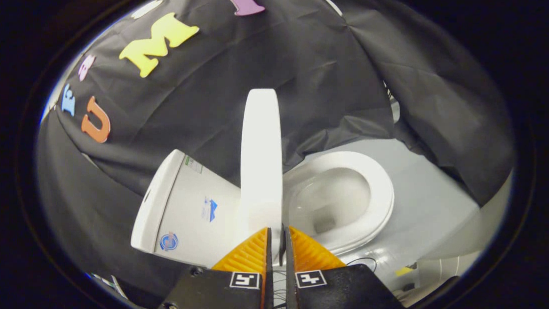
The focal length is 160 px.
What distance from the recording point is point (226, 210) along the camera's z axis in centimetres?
47.4

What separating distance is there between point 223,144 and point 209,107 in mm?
281

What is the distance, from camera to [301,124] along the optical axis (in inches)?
38.25

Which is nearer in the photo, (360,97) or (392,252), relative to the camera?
(392,252)

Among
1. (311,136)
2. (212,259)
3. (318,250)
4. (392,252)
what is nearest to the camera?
(318,250)

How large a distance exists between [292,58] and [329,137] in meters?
0.628

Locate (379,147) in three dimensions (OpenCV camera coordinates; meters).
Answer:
(0.654, -0.063, 0.852)

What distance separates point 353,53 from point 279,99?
50.2 cm

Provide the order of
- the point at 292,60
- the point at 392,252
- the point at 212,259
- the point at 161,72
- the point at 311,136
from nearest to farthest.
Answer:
the point at 212,259 < the point at 392,252 < the point at 161,72 < the point at 292,60 < the point at 311,136

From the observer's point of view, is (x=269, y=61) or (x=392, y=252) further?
(x=269, y=61)

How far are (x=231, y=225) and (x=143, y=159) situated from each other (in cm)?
77.6

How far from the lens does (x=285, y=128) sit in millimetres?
986

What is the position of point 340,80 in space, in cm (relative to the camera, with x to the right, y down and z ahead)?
(35.8, -47.3, 73.8)

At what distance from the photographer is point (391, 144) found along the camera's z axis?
0.809m

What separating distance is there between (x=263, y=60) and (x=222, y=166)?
0.793 metres

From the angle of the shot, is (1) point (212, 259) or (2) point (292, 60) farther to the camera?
(2) point (292, 60)

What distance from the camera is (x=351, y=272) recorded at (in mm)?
52

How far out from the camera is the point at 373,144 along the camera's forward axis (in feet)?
2.929

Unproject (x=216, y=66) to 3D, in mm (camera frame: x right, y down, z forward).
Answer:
(-282, -491, 628)

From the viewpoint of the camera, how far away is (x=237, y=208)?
20.40 inches

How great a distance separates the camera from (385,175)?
1.018 feet

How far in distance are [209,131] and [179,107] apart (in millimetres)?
244

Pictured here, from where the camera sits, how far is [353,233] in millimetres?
264
